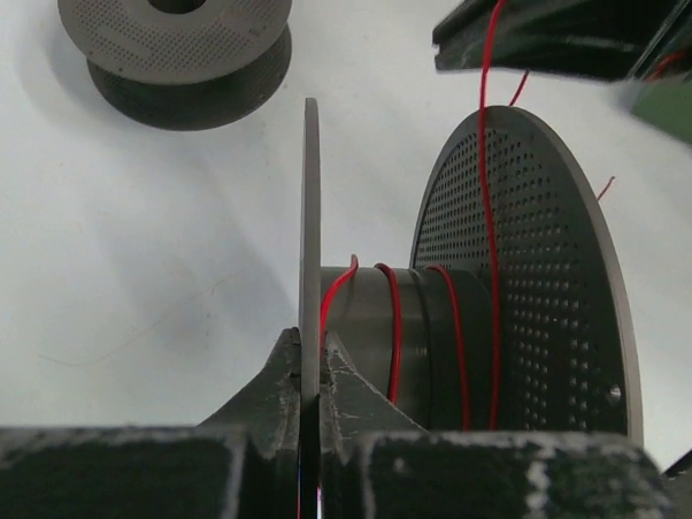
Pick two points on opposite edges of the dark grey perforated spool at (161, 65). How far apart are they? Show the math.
Real size: about 18.0 cm
Edge pixels: (89, 65), (287, 65)
Apparent size = 287 - 89 = 198 px
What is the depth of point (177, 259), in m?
0.412
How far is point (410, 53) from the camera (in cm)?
49.8
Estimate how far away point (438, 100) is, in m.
0.481
